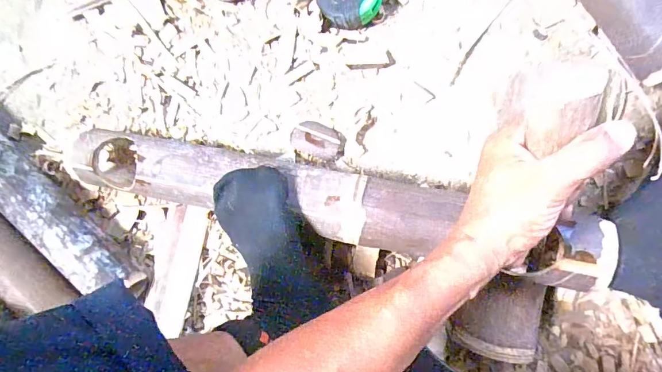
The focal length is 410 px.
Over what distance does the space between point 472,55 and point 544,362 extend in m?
0.356

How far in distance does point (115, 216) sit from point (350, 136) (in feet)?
1.077

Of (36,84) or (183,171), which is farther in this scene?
(36,84)

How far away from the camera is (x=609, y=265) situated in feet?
1.182

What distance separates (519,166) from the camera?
11.09 inches

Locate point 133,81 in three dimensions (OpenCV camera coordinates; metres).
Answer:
(-0.260, -0.138, 0.542)

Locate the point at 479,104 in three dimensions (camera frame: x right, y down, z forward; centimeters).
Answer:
(16.9, -9.2, 46.9)

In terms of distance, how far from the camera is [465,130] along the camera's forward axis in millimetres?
472

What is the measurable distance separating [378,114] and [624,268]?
0.951 feet

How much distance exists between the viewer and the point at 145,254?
54.4 cm

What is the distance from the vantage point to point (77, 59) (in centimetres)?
55.5

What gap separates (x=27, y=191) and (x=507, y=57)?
588 millimetres

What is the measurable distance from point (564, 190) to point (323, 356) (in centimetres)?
18.8

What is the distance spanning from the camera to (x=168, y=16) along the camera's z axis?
52.5 centimetres

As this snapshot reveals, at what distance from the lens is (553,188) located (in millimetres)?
267

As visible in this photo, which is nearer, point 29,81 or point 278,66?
point 278,66

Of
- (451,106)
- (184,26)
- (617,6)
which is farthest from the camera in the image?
(184,26)

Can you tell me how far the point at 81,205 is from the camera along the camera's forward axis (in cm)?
53.1

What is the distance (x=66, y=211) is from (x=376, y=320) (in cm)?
43.0

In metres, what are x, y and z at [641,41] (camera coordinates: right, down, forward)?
(0.293, -0.137, 0.389)

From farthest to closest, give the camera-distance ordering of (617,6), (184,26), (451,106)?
(184,26) > (451,106) > (617,6)

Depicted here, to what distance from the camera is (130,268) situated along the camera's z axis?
19.78 inches
